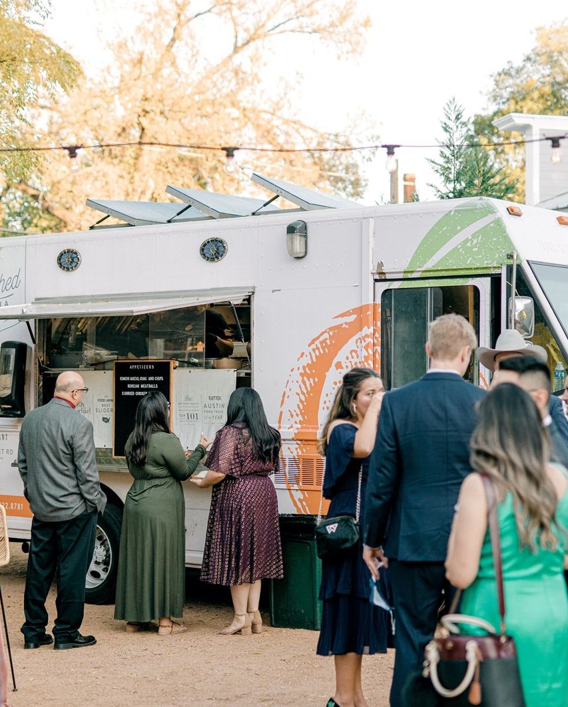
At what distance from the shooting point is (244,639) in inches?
315

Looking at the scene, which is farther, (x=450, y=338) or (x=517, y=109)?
(x=517, y=109)

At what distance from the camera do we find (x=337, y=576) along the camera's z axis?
5.61 meters

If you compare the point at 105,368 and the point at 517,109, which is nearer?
the point at 105,368

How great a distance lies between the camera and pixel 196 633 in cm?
826

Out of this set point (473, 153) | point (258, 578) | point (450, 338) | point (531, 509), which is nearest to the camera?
point (531, 509)

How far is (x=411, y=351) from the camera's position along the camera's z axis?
25.3ft

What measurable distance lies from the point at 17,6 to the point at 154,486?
8871 millimetres

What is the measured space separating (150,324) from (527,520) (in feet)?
19.8

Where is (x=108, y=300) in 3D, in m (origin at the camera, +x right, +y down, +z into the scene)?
(-1.41, -0.42, 9.19)

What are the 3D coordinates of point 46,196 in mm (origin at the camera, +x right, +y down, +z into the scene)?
(-5458, -3618, 26418)

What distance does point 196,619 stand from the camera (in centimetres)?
881

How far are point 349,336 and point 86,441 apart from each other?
6.34 feet

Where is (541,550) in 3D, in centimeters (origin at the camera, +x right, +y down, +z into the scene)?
(78, 59, 342)

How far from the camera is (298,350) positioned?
818cm

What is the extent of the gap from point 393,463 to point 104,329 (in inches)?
200

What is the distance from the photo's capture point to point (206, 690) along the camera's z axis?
6.63m

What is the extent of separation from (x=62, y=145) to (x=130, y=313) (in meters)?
17.1

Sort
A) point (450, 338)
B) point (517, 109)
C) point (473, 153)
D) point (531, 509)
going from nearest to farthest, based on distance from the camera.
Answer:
point (531, 509), point (450, 338), point (473, 153), point (517, 109)

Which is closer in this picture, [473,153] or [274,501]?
[274,501]

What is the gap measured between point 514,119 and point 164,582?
1574 centimetres

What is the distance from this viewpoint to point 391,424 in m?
4.67

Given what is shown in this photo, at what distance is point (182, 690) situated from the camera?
6647 millimetres
